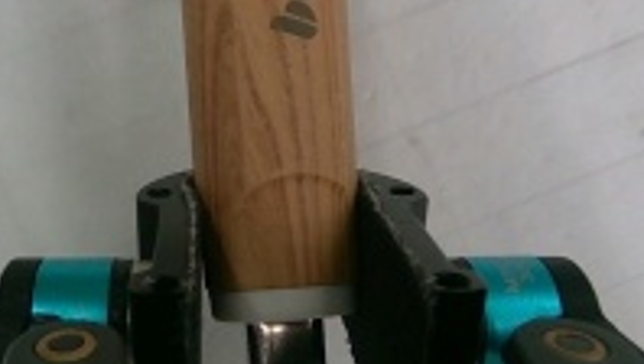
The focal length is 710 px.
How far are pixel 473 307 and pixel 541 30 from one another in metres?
0.078

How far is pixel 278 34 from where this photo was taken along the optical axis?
0.273 ft

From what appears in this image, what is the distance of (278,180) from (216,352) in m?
0.039

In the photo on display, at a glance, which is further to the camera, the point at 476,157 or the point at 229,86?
the point at 476,157

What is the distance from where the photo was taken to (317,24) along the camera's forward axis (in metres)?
0.084

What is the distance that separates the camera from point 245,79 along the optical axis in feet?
0.271

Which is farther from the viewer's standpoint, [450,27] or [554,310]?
[450,27]

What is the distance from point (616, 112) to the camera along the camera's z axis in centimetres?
13.4

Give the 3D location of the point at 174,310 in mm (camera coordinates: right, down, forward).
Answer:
(-14, 12, 64)

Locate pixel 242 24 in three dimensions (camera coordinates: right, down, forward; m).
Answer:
(-0.010, -0.018, 0.083)

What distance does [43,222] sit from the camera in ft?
0.378

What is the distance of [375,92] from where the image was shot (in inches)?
5.02

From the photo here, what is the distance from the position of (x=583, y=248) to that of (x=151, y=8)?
3.38 inches

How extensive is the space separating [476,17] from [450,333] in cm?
7.7

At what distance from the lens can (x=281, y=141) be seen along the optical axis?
8.2 cm

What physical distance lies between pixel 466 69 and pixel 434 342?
7.1 cm

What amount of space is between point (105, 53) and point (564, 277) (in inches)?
3.22

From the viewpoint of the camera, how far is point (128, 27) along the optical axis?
0.121 meters

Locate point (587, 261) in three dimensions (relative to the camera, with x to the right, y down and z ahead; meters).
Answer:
(0.045, 0.014, 0.130)

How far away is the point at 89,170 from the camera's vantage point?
0.118 m
